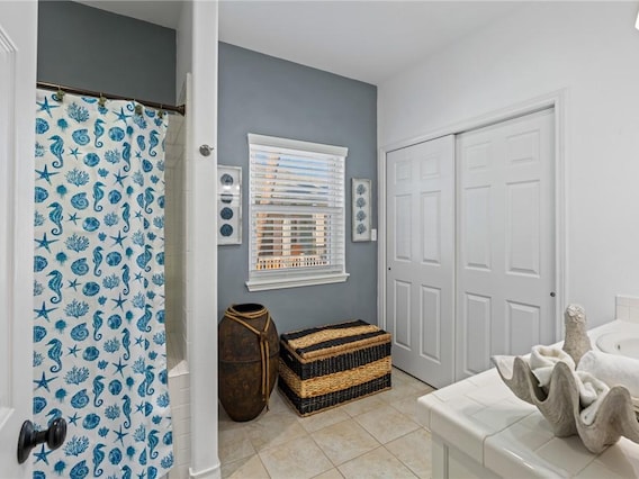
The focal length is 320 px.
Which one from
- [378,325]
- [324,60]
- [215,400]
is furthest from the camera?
[378,325]

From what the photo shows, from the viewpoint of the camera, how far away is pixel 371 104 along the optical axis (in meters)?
3.13

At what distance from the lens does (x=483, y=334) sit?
2.27 metres

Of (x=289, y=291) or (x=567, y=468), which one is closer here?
(x=567, y=468)

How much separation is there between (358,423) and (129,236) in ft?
5.89

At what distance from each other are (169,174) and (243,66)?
1055 millimetres

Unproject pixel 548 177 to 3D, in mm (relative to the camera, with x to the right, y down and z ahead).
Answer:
(1387, -377, 1894)

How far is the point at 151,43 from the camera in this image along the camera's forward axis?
7.59 ft

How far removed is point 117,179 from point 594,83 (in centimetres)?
246

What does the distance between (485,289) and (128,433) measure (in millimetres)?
2262

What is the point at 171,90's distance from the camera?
2385 millimetres

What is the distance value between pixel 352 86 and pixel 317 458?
2953mm

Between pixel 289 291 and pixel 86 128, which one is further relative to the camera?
pixel 289 291

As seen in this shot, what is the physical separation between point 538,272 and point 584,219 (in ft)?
1.35

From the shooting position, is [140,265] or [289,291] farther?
[289,291]

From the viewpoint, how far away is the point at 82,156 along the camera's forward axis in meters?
1.48

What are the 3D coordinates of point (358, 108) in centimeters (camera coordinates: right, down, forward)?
(37, -124, 305)

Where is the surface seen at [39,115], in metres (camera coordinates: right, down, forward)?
(-1.16, -0.52, 1.40)

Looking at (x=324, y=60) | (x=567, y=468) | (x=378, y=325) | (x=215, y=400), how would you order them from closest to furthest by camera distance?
(x=567, y=468) < (x=215, y=400) < (x=324, y=60) < (x=378, y=325)

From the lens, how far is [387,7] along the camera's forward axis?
2030mm

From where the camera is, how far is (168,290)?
2.28 meters

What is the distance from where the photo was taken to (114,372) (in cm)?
155

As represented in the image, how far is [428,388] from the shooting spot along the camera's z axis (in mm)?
2600
